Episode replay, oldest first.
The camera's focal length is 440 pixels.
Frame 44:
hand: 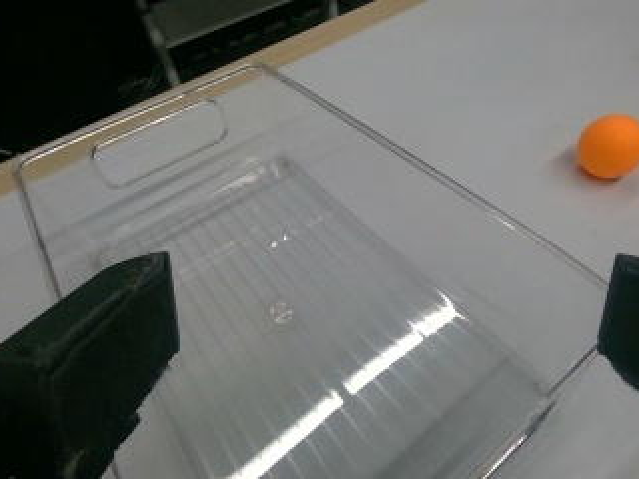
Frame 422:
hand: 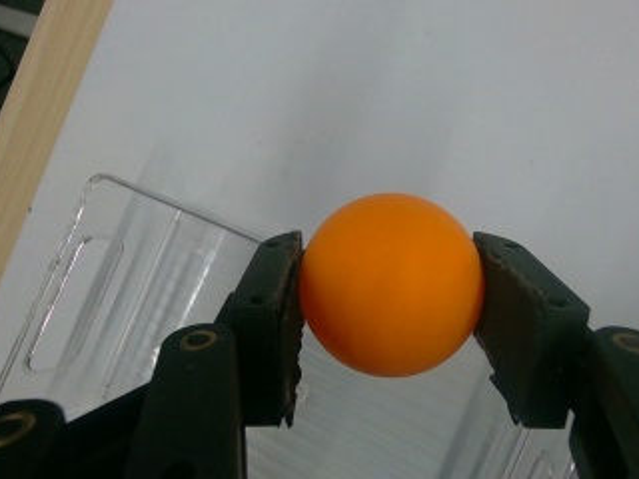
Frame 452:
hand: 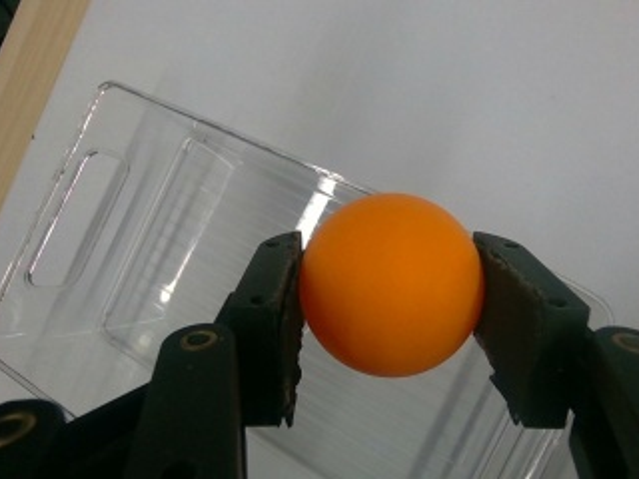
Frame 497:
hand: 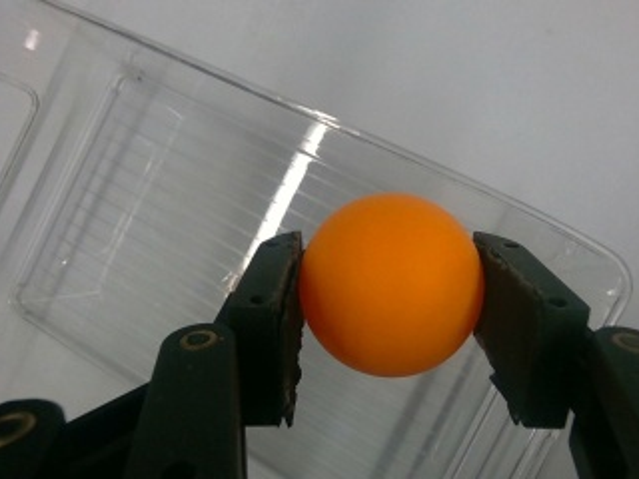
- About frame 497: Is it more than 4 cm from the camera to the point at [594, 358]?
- Yes.
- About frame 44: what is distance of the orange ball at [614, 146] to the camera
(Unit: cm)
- 25.7 cm.
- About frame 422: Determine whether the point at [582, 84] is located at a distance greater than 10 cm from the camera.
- Yes.
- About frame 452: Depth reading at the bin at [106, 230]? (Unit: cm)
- 31.7 cm.
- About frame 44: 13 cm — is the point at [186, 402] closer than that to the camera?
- No.
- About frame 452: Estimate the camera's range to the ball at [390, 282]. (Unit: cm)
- 7.3 cm.
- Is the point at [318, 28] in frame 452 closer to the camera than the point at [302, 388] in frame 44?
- No.
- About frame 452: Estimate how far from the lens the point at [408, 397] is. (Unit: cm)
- 24.6 cm.
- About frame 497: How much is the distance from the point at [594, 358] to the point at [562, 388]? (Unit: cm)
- 0.8 cm.
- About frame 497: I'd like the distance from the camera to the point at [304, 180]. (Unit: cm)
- 22.7 cm.
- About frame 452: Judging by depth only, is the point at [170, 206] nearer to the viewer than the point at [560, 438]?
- No.
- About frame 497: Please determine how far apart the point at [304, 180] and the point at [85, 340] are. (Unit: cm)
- 15.5 cm.
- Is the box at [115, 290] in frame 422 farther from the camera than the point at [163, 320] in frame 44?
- Yes.
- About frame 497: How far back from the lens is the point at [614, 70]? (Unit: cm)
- 19.4 cm.
